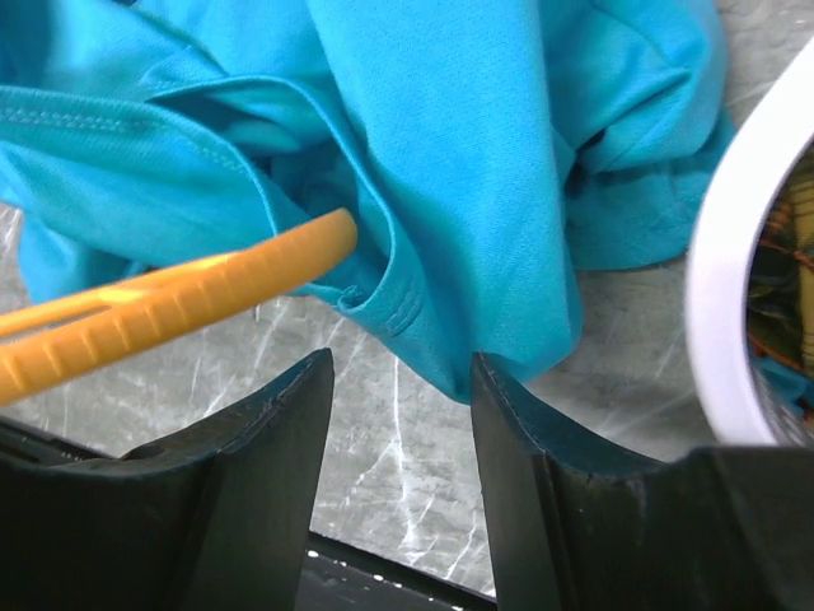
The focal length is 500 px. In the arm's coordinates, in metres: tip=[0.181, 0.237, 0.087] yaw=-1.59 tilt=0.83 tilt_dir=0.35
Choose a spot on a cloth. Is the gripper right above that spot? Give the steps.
Cloth: at (518, 143)
Where the gripper would land: (402, 363)
Gap right in the image ≈ 0.033 m
Gap up in the image ≈ 0.064 m
Image right, in the arm's axes = (cos(yaw), sin(yaw)) = (cos(-1.59), sin(-1.59)) = (-0.019, -1.000)
Image up, in the arm's axes = (-sin(yaw), cos(yaw)) = (1.000, -0.019)
Move = gap right * image right + gap up * image up = 0.033 * (-0.019, -1.000) + 0.064 * (1.000, -0.019) = (0.063, -0.034) m
New position = tip + move = (0.181, 0.237) + (0.063, -0.034) = (0.244, 0.203) m
Distance to move = sqrt(0.063^2 + (-0.034)^2) = 0.072 m
Lined up (within 0.02 m)? 0.072 >= 0.02, so no
